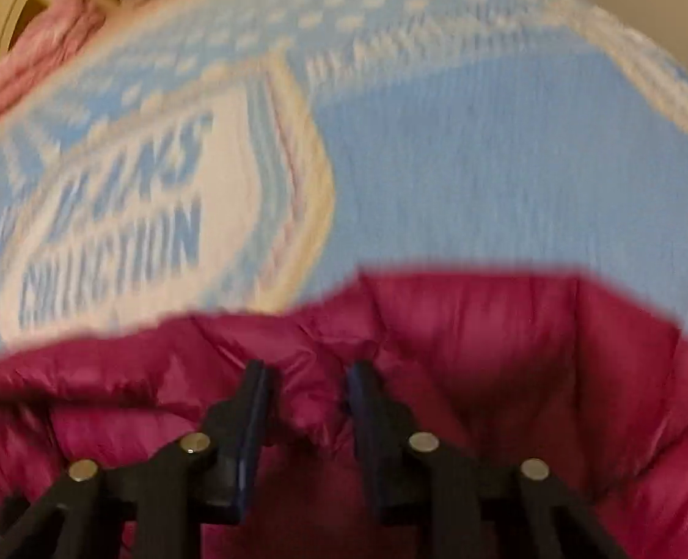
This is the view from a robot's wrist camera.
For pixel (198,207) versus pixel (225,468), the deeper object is pixel (198,207).
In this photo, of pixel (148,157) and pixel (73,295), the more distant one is pixel (148,157).
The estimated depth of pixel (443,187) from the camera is 17.3 centimetres.
